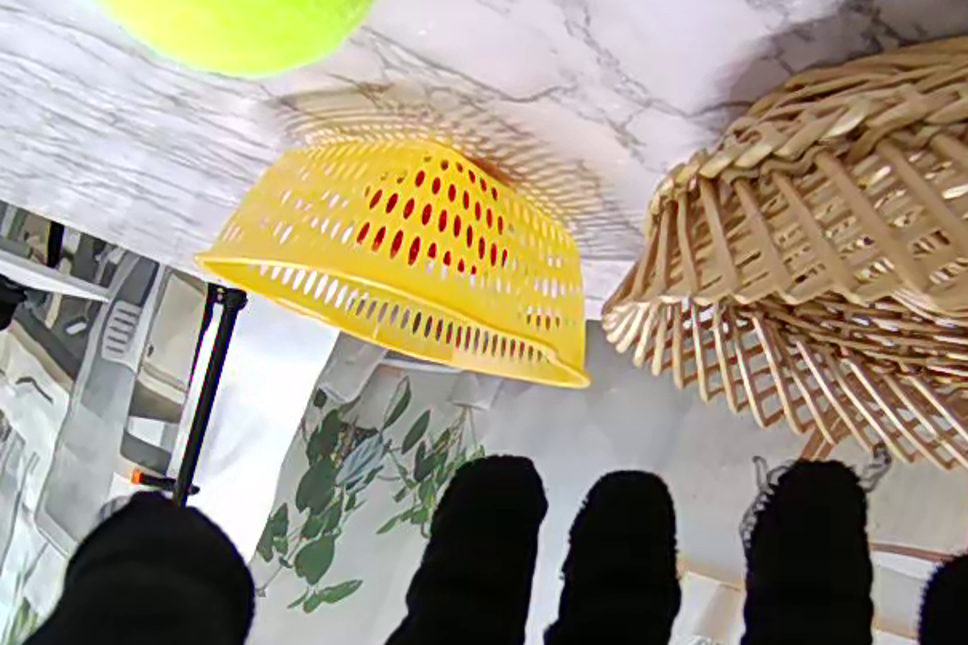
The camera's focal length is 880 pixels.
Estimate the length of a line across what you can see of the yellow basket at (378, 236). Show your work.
Actual size: about 15.3 cm
Opposite edges: (255, 186), (581, 309)
Size in the image = sqrt((581 - 255)^2 + (309 - 186)^2) = 348 px
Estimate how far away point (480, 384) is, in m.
1.010
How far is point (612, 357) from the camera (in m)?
0.911
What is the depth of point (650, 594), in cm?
13.6
